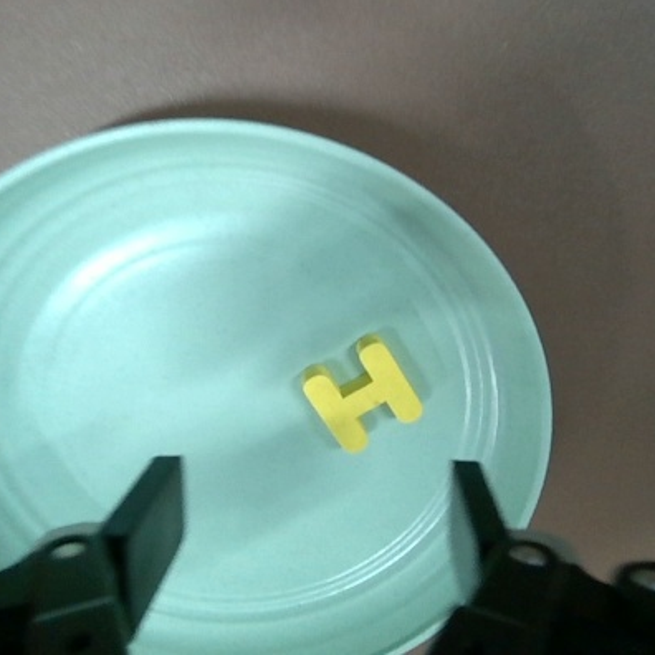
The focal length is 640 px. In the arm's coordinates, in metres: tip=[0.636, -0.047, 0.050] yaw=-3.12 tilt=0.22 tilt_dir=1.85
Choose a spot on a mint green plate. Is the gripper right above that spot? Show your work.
Mint green plate: pixel (38, 308)
Spot straight below the gripper: (317, 419)
Offset right in the picture ≈ -0.084 m
Offset up in the picture ≈ 0.039 m
Picture right, in the arm's axes = (cos(yaw), sin(yaw)) = (cos(-3.12), sin(-3.12)) = (-1.000, -0.022)
Picture up, in the arm's axes = (-sin(yaw), cos(yaw)) = (0.022, -1.000)
Move = offset right × picture right + offset up × picture up = -0.084 × (-1.000, -0.022) + 0.039 × (0.022, -1.000) = (0.085, -0.037) m
New position = tip + move = (0.636, -0.047) + (0.085, -0.037) = (0.721, -0.084) m
Length of the move = √(0.085² + (-0.037)²) = 0.093 m
Lined up (within 0.02 m)? 0.093 ≥ 0.02, so no
